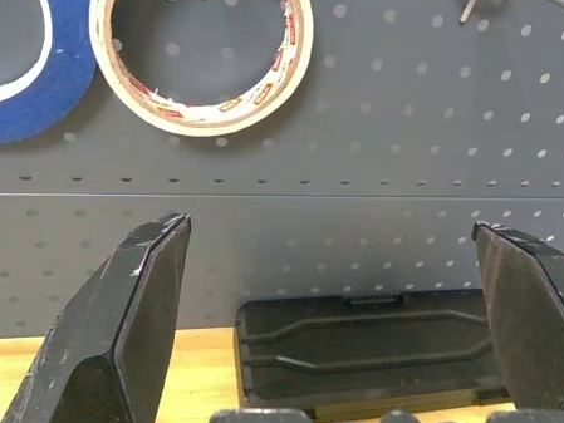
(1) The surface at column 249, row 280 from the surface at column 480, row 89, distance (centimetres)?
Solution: About 18.5 centimetres, straight-line.
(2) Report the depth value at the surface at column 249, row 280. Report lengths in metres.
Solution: 0.336 metres, roughly.
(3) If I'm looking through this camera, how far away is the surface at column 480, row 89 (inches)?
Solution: That's 10.7 inches.
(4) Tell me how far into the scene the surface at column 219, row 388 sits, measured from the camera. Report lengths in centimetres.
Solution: Looks like 33.0 centimetres.
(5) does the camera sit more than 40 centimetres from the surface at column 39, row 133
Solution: no
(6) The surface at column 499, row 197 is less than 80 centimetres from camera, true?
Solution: yes
